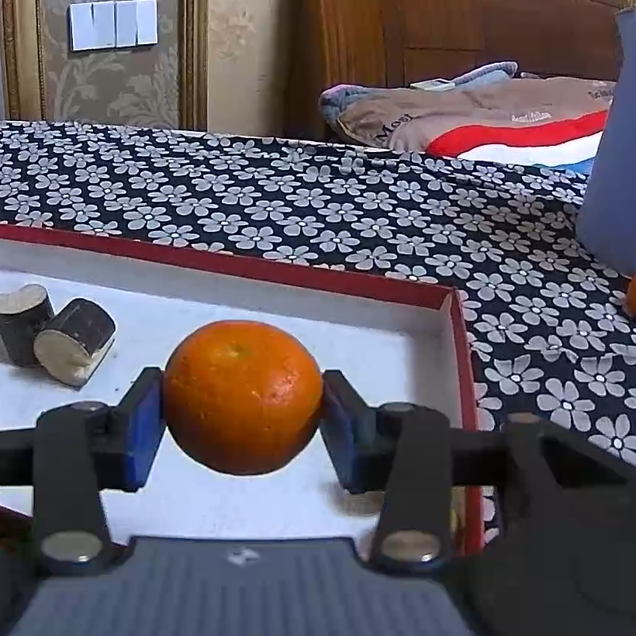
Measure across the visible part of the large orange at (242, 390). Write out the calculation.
True size ≈ 3.7 cm
Endpoints: (242, 321), (242, 475)
Size in the image = 475 - 321 = 154 px
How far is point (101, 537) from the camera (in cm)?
6.0
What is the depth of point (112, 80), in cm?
109.0
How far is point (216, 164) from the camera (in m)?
0.59
